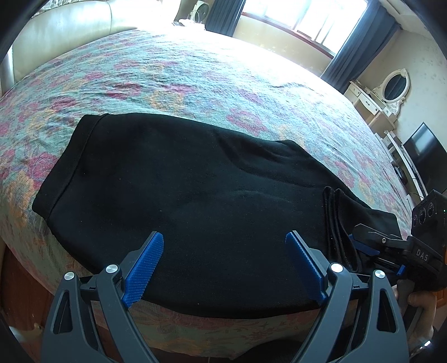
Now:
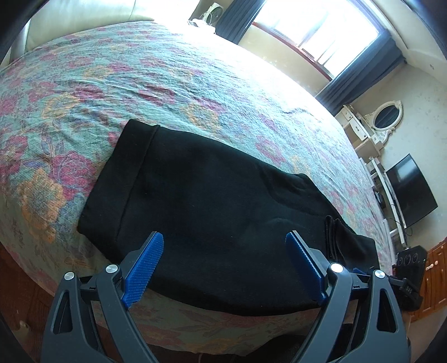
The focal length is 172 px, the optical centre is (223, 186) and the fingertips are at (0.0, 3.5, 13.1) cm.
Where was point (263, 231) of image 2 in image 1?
[216, 206]
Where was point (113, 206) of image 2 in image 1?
[56, 187]
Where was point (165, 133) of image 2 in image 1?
[109, 118]
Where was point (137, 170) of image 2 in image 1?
[80, 155]
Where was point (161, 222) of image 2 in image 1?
[93, 199]
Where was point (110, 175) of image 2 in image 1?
[60, 164]
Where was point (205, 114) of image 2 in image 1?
[169, 98]
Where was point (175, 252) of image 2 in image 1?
[104, 229]
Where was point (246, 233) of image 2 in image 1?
[186, 207]
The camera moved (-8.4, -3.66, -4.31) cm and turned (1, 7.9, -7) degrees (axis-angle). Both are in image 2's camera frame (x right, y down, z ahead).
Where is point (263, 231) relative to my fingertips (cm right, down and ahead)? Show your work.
Same point in image 1: (216, 206)
Lens distortion: small
With the camera's turn undone = (216, 206) rotated by (-1, -7.9, 7) degrees = (189, 207)
Shift in x = 189 - 263 = -74 px
Pixels from centre = 189 - 223 = -34 px
Depth = (focal length * move right - pixels from centre * move ahead) / shift = (172 * (-8.4) - (-34) * (-4.31)) / (-74) = (-1444.8 - 146.54) / (-74) = -1591.34 / (-74) = 21.5 cm
Right of the camera: about 5.2 cm
Down from the camera: about 5.9 cm
Offset = (right, down, depth) - fingertips = (5.2, 5.9, 21.5) - (0.0, 3.5, 13.1) = (5.2, 2.4, 8.4) cm
Between the fingers? no
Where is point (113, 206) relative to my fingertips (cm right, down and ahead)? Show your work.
Same point in image 1: (56, 187)
Lens distortion: too large to triangulate
Estimated depth: about 13.2 cm
Right of the camera: about -10.0 cm
Down from the camera: about 1.8 cm
Offset = (right, down, depth) - fingertips = (-10.0, 1.8, 13.2) - (0.0, 3.5, 13.1) = (-10.0, -1.7, 0.1) cm
Between the fingers? no
